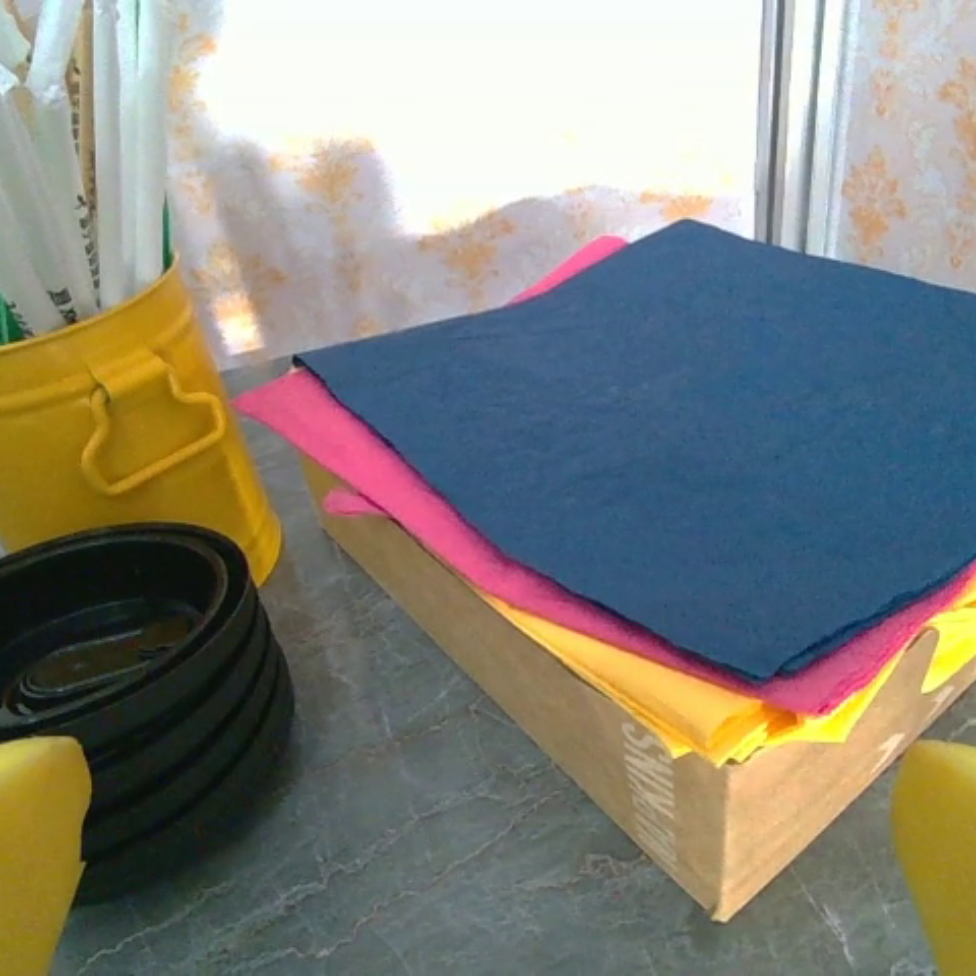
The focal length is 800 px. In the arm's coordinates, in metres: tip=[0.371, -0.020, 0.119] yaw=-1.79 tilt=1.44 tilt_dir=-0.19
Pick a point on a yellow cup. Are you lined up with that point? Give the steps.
Yellow cup: pixel (90, 425)
Where the gripper would land if lowered vertically: (534, 939)
Gap right in the image ≈ -0.120 m
Gap up in the image ≈ 0.140 m
Image right, in the arm's axes = (cos(yaw), sin(yaw)) = (cos(-1.79), sin(-1.79)) = (-0.217, -0.976)
Image up, in the arm's axes = (-sin(yaw), cos(yaw)) = (0.976, -0.217)
Move = gap right · image right + gap up · image up = -0.120 · (-0.217, -0.976) + 0.140 · (0.976, -0.217) = (0.163, 0.087) m
Goal = tip + move = (0.371, -0.020) + (0.163, 0.087) = (0.534, 0.067) m
Length of the move = √(0.163² + 0.087²) = 0.185 m
Lined up (within 0.02 m)? 0.185 ≥ 0.02, so no
